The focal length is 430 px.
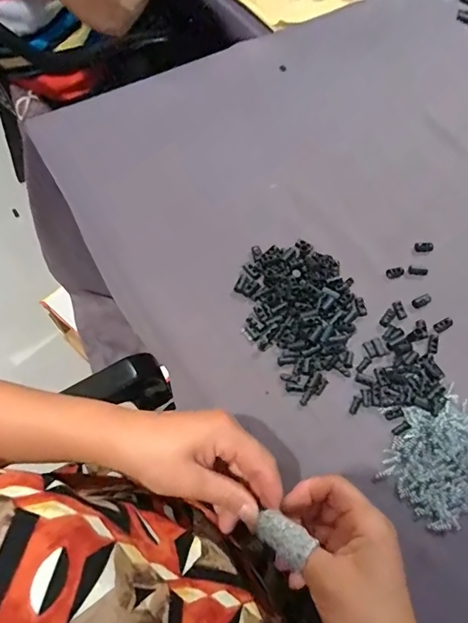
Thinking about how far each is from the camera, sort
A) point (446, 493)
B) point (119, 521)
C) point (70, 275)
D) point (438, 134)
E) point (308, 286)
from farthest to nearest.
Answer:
point (70, 275) → point (438, 134) → point (308, 286) → point (446, 493) → point (119, 521)

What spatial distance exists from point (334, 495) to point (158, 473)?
124 millimetres

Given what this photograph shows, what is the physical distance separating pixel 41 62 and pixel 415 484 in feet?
2.596

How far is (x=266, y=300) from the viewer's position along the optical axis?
1.409 feet

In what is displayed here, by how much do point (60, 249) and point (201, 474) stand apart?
1.800ft

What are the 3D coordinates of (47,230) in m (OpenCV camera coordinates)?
(-0.299, -0.127, 0.701)

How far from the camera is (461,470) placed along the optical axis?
370 mm

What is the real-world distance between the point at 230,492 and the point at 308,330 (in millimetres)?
177

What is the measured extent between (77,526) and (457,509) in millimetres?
312

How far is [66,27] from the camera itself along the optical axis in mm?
682

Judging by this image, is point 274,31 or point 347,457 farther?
point 274,31

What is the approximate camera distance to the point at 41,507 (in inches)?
8.05

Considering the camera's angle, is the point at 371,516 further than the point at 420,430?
No

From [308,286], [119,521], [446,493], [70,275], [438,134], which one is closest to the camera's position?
[119,521]

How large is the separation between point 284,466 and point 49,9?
0.704 m

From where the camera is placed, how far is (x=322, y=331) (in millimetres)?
414

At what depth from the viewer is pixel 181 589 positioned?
0.819ft

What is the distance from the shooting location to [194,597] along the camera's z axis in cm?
25.2

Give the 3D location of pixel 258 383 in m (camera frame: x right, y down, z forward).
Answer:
(0.023, 0.068, 0.398)

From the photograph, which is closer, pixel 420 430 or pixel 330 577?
pixel 330 577

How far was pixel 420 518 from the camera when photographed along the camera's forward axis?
351 mm

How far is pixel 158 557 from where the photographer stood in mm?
255

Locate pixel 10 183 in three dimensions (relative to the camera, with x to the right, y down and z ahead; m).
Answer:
(-0.576, -0.326, 1.141)
